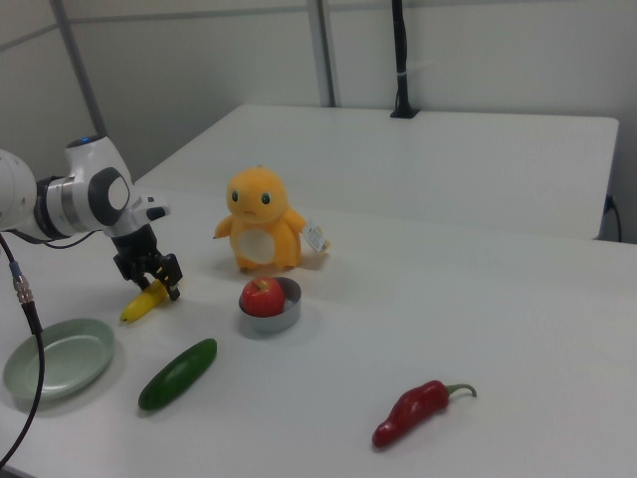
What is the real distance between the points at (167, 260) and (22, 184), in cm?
40.8
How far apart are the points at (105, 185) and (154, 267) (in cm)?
23.4
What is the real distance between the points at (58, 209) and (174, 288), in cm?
29.8
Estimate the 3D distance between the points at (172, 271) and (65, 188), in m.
0.266
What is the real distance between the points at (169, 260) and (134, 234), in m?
0.081
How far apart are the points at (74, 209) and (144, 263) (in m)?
0.223
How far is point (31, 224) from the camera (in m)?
0.978
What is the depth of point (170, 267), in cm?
115.3
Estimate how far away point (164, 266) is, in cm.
114.7
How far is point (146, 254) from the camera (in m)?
1.152
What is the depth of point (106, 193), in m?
0.983
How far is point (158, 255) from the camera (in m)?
1.162
